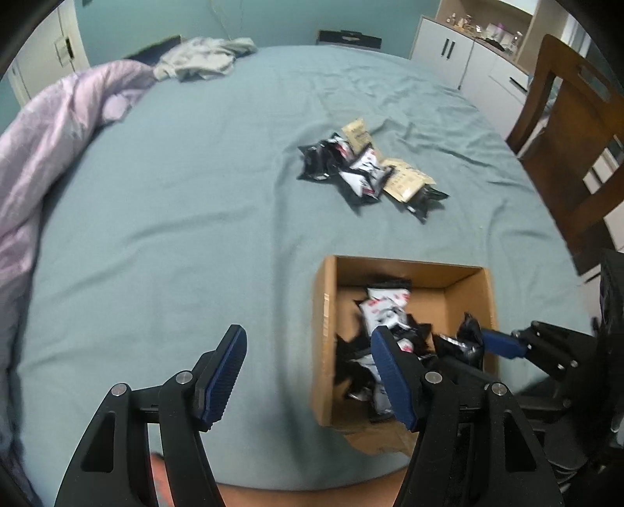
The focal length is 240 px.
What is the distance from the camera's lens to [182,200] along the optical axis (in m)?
0.286

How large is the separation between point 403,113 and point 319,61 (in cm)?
35.1

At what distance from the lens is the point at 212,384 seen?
0.232ft

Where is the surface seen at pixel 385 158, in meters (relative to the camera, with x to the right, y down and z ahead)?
(0.118, -0.170, 0.341)

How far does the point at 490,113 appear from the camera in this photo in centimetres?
83.4

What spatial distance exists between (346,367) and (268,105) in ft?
1.508

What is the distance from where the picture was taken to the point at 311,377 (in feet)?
0.713

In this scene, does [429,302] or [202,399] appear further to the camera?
[429,302]

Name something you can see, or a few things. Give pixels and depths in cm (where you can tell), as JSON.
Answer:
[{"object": "grey garment", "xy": [202, 58]}, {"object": "wooden chair", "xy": [573, 136]}, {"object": "lilac duvet", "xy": [58, 128]}, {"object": "box", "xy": [323, 312], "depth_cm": 17.1}]

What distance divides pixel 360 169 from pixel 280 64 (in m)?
0.509

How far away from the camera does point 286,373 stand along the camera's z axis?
0.713ft

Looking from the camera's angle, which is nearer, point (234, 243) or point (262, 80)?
point (234, 243)

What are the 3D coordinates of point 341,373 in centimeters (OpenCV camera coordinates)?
(3.0, 10.4, 21.7)

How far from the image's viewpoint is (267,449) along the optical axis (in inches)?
7.26

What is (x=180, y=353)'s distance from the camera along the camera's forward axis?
214mm

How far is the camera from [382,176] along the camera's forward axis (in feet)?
0.964

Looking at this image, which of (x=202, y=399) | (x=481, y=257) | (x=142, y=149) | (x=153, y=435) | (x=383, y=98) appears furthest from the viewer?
(x=383, y=98)

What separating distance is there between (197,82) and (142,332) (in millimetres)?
624
